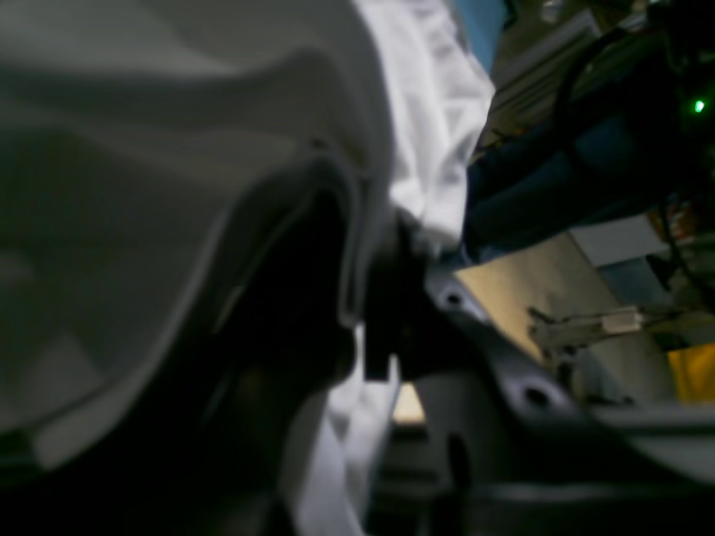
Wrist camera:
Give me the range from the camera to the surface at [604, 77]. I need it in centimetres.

76.0 centimetres

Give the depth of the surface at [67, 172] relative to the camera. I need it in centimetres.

14.3 centimetres

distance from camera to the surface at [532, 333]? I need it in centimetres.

198.0 centimetres

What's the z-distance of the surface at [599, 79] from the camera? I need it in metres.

0.771 metres

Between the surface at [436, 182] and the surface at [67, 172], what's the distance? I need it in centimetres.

18.8 centimetres

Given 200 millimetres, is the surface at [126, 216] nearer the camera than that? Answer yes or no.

yes

